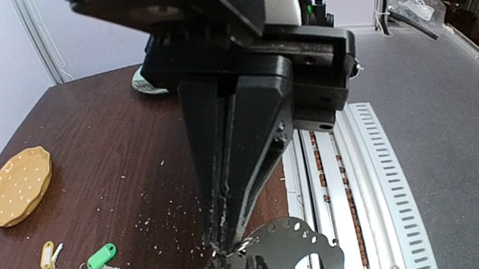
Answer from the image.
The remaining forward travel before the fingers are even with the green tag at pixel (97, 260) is 121 mm.
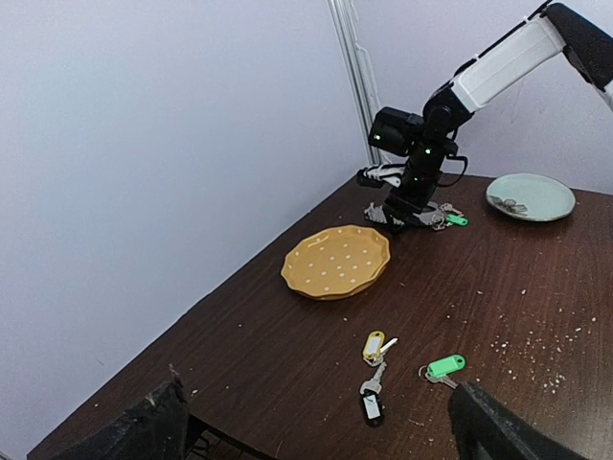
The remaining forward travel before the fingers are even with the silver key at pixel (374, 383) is 193 mm.
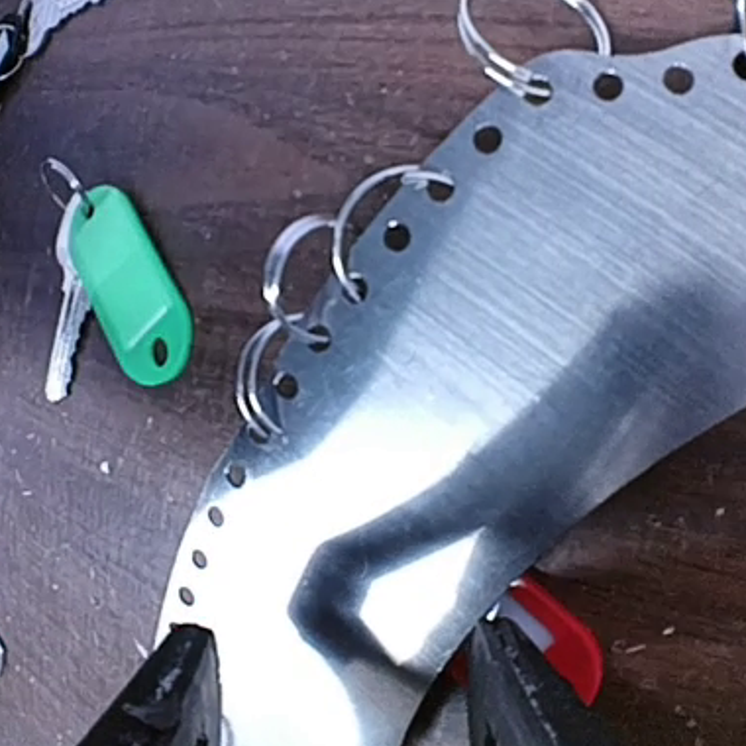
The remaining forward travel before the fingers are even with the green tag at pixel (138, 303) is 61 mm.
